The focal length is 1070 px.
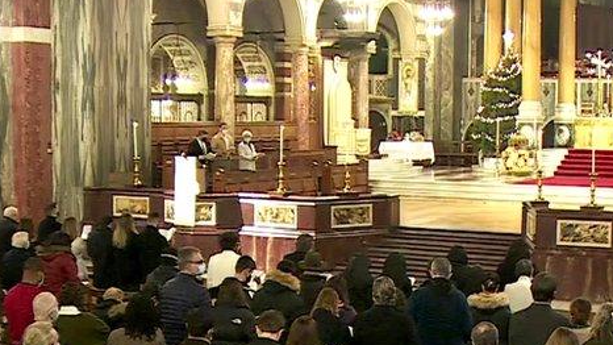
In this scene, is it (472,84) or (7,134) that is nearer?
(7,134)

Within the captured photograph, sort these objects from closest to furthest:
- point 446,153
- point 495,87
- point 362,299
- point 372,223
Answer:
point 362,299
point 372,223
point 495,87
point 446,153

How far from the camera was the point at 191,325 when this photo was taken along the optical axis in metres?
6.15

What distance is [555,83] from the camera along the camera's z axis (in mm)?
28394

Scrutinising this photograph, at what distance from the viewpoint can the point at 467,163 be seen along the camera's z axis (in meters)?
29.2

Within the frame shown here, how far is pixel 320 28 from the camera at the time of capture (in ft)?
111

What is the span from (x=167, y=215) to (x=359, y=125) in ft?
44.0

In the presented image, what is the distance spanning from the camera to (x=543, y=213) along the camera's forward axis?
14681 mm

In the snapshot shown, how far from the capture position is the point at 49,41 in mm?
18825

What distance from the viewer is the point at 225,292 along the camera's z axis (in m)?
7.75

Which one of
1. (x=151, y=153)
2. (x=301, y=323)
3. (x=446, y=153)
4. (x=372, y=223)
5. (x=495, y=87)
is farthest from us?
(x=446, y=153)

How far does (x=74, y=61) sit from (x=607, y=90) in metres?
14.9

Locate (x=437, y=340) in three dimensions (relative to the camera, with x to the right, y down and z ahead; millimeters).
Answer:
(962, 1235, 7816)

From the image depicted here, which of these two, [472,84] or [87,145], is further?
[472,84]

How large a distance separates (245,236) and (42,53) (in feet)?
16.7

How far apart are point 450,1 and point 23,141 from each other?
16929mm

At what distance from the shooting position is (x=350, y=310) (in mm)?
8777

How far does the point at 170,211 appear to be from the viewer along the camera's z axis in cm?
1717

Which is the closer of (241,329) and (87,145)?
(241,329)

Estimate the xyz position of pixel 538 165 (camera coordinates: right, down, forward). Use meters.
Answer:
(5.23, -0.17, 23.86)

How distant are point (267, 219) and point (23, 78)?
5188mm

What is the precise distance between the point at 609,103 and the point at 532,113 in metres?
2.66

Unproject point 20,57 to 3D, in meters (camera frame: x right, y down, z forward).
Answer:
(-4.74, -1.90, 18.52)
